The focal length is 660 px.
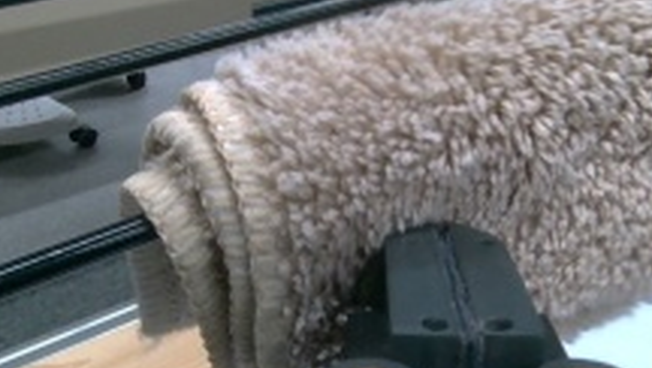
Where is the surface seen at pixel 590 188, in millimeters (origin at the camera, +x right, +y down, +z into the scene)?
(52, 1, 126)

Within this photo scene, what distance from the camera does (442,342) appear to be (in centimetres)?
7.5

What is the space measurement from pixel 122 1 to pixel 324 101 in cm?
130.8

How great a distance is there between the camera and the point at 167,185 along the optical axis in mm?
99

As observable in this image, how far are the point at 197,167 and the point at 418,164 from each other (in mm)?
34

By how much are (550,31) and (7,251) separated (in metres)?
1.492

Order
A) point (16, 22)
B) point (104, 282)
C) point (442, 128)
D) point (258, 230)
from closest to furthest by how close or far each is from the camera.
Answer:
point (258, 230) < point (442, 128) < point (16, 22) < point (104, 282)

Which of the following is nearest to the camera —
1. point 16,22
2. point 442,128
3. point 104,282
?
point 442,128

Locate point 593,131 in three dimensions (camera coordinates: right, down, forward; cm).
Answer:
(5.2, -1.0, 12.6)

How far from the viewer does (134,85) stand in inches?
80.26

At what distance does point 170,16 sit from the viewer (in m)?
1.388

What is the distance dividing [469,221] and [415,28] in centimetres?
4.4

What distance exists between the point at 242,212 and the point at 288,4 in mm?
1486

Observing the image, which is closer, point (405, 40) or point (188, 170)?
point (188, 170)

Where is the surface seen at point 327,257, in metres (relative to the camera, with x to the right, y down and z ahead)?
(0.000, 0.011, 0.098)

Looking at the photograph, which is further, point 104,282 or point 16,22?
point 104,282

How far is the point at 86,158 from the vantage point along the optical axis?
67.66 inches

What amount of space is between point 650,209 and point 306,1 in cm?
147.7

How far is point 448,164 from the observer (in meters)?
0.103

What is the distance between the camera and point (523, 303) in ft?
0.268

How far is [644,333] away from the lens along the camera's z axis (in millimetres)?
419

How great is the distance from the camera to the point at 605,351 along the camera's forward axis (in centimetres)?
40.6

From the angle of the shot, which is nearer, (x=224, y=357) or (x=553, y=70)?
(x=224, y=357)
